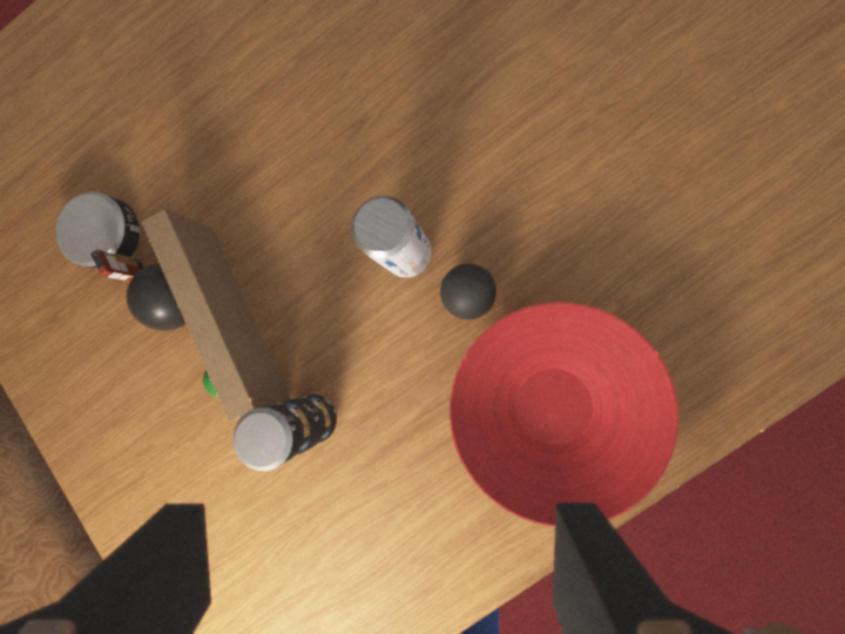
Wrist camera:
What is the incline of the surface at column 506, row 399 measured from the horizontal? 37°
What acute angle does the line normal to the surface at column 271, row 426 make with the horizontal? 90°
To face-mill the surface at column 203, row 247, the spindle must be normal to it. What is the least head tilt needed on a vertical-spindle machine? 90°
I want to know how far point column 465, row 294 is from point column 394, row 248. 10 centimetres
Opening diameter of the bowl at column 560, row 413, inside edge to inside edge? 20 centimetres
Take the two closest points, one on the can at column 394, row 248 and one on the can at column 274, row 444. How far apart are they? 15 centimetres
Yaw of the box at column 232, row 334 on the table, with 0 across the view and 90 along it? 63°
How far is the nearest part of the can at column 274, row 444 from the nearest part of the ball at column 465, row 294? 16 centimetres
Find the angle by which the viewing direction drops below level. 81°
